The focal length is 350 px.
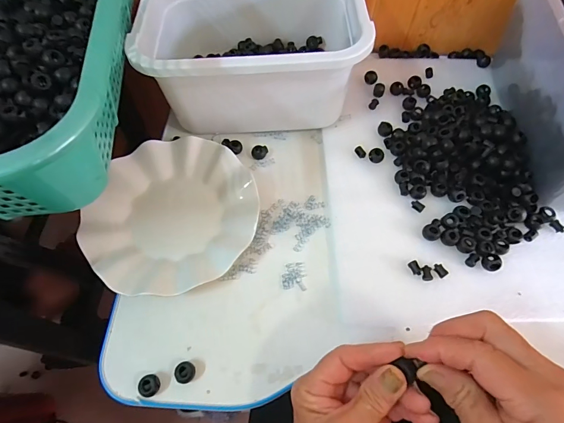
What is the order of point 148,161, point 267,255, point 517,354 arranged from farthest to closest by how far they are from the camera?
point 148,161 > point 267,255 > point 517,354

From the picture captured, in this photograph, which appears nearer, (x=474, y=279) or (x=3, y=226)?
(x=474, y=279)

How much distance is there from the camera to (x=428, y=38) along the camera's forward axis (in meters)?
0.520

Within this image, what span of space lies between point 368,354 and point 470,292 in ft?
0.498

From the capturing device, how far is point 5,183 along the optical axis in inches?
8.52

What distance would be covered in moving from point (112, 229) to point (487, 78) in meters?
0.528

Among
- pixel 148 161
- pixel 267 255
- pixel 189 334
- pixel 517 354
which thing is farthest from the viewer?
pixel 148 161

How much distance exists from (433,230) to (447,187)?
0.060 meters

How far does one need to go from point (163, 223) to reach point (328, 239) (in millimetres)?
184

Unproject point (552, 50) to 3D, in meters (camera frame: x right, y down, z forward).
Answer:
(0.267, -0.159, 0.344)

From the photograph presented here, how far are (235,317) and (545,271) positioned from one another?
1.038ft

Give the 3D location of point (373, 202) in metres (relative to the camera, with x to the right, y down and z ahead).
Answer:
(0.103, -0.010, 0.392)

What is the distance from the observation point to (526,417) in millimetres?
187

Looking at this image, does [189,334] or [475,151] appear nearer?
[189,334]

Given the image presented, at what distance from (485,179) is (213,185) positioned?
306mm

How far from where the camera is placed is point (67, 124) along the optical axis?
199 millimetres

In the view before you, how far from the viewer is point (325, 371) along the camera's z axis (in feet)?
0.859

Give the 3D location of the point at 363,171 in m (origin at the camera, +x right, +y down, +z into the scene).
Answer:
(0.096, -0.047, 0.411)

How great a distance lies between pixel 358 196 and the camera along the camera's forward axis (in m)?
0.396

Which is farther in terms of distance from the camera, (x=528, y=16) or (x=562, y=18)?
(x=528, y=16)

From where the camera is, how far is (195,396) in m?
0.308

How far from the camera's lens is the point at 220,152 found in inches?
16.13

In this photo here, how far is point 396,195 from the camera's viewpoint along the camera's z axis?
1.301ft
